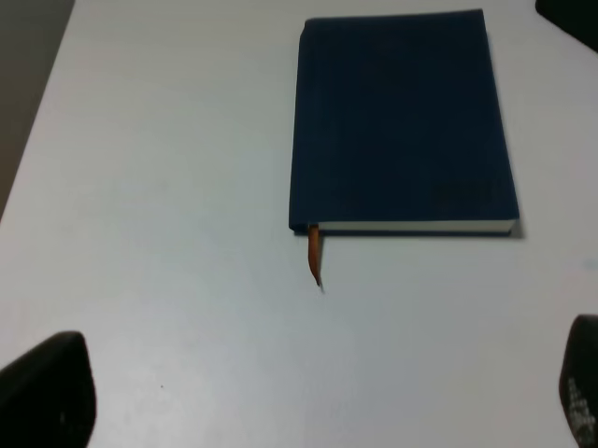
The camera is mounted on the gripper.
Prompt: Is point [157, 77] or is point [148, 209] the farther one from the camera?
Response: point [157, 77]

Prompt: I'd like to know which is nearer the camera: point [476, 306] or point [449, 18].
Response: point [476, 306]

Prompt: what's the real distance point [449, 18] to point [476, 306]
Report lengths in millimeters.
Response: 261 mm

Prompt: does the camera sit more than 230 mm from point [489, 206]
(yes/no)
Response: yes

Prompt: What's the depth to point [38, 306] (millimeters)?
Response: 392 mm

